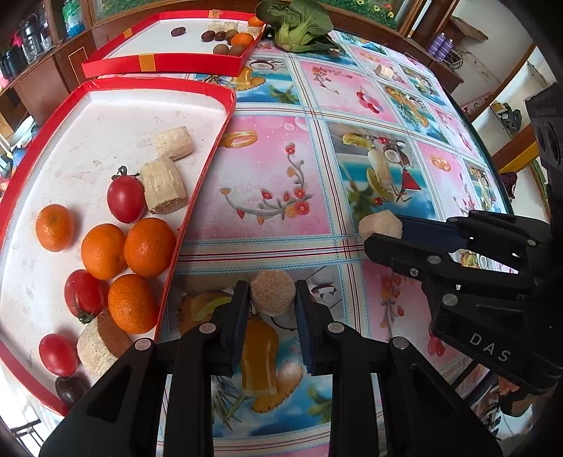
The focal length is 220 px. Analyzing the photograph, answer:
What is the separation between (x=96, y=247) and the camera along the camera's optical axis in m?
0.098

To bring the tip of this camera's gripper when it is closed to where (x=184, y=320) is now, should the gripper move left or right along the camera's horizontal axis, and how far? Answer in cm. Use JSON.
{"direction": "left", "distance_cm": 5.7}

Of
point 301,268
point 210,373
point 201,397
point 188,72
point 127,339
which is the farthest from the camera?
point 188,72

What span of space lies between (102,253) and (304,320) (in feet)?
0.385

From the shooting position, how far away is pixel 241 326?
89 mm

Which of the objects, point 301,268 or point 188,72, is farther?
point 188,72

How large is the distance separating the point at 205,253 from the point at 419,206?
217 millimetres

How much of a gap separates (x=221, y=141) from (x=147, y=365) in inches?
6.97

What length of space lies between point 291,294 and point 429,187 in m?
0.225

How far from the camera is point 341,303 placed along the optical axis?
0.484 ft

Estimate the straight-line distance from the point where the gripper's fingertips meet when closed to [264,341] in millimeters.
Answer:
39

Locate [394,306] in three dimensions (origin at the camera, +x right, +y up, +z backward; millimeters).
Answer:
(103, -63, -153)

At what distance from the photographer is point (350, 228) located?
0.170 metres

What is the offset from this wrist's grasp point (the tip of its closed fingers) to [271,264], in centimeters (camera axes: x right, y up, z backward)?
(0.0, 1.1, -2.0)

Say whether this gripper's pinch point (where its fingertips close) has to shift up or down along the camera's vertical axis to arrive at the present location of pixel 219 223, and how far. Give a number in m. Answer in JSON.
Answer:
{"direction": "up", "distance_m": 0.040}

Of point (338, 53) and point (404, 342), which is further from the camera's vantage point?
point (338, 53)

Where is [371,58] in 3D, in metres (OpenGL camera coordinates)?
(0.219, 0.376, -0.323)

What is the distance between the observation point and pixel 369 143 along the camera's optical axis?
0.209 metres

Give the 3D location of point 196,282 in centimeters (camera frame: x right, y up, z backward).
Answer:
(-5.0, -3.5, -13.8)

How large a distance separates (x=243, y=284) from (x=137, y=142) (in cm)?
15.7

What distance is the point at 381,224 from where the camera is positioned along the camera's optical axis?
0.122 metres

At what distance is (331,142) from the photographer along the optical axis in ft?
0.652

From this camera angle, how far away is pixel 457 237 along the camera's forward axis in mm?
99

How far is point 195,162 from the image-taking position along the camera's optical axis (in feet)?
0.533

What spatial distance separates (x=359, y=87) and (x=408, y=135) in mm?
104

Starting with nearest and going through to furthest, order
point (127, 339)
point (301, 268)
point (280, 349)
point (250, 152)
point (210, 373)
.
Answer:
point (210, 373), point (127, 339), point (280, 349), point (301, 268), point (250, 152)

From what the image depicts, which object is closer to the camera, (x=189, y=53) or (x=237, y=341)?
(x=237, y=341)
